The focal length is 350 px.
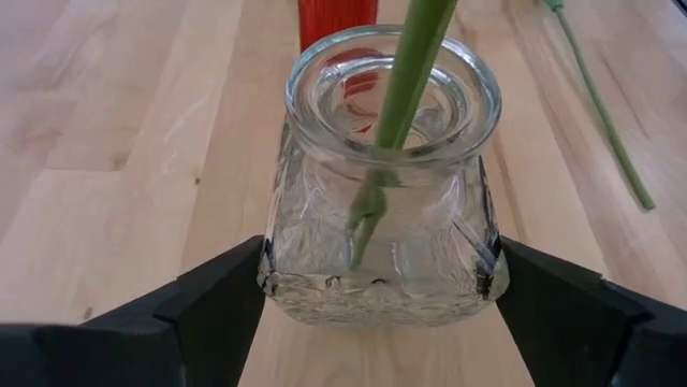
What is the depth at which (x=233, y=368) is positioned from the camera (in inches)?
3.18

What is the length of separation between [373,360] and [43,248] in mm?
185

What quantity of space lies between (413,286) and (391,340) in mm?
94

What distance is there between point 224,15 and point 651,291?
366mm

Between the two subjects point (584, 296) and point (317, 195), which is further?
point (317, 195)

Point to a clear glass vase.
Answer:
(382, 215)

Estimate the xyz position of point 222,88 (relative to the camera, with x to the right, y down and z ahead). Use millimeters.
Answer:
(-92, -80, 256)

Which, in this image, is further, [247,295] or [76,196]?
[76,196]

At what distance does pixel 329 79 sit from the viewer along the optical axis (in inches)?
3.60

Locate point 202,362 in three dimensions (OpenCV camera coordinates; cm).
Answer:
(-2.8, 3.2, 6.7)

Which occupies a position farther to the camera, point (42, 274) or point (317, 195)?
point (42, 274)

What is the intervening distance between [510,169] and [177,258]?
0.697 feet

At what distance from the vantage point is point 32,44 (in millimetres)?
269

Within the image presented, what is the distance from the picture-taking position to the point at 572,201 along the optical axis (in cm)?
22.1

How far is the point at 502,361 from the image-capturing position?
17.0 cm

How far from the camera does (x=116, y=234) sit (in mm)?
193

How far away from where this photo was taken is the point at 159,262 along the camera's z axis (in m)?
0.187

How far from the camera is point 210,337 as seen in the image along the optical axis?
0.070 metres
